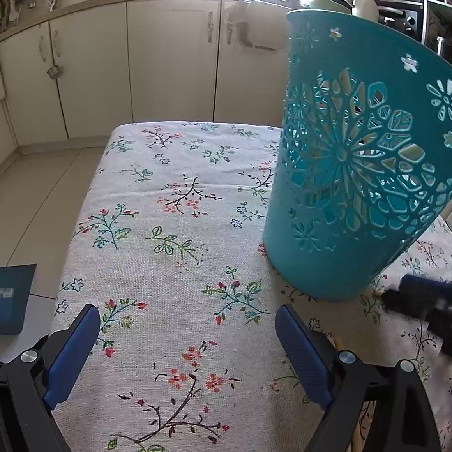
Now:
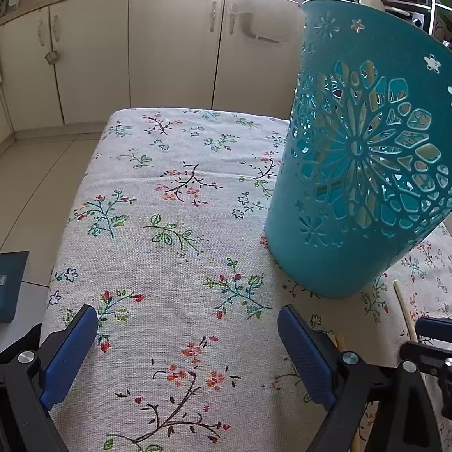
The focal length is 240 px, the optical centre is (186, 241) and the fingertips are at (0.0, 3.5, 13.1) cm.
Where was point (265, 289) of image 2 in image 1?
[263, 295]
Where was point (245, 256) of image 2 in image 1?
[244, 263]
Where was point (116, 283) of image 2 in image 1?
[120, 292]
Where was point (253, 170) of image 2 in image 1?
[251, 179]
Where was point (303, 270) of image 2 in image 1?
[300, 275]
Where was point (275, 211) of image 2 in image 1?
[270, 219]
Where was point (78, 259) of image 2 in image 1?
[83, 270]
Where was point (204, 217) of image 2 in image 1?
[203, 228]
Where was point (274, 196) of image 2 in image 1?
[270, 205]
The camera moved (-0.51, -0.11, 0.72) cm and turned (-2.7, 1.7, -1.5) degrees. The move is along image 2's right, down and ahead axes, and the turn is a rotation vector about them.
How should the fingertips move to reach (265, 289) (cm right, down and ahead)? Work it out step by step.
Match in image 1: (263, 295)
Lens distortion: small
Without the rotation = (263, 295) rotated by (2.7, -1.7, 1.5) degrees = (253, 285)
Parallax in x = 253 - 265 = -12 px
Pixels from centre = 253 - 186 = 67 px
Depth = (focal length * move right - pixels from centre * move ahead) / parallax = (240 * (-0.51) - 67 * 0.72) / (-12) = (-122.4 - 48.24) / (-12) = -170.64 / (-12) = 14.2 cm
Right of the camera: about 4.9 cm
Down from the camera: about 3.0 cm
Offset = (right, down, depth) - fingertips = (4.9, 3.0, 14.2) - (0.0, 3.5, 13.1) = (4.9, -0.5, 1.1) cm
Between the fingers? maybe
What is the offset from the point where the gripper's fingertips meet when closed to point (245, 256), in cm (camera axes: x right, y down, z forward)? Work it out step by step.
Match in image 1: (244, 263)
Lens distortion: small
Without the rotation = (244, 263) rotated by (2.7, -1.7, 1.5) degrees = (236, 253)
Parallax in x = 236 - 245 = -9 px, too small to triangulate
Depth by eye: about 15.9 cm
Right of the camera = (x - centre x) * depth / focal length = (245 - 186) * 15.9 / 240 = 3.9 cm
Down from the camera = (y - centre y) * depth / focal length = (256 - 241) * 15.9 / 240 = 1.0 cm
Offset = (right, down, depth) - fingertips = (3.9, 1.0, 15.9) - (0.0, 3.5, 13.1) = (3.9, -2.5, 2.8) cm
Between the fingers? no
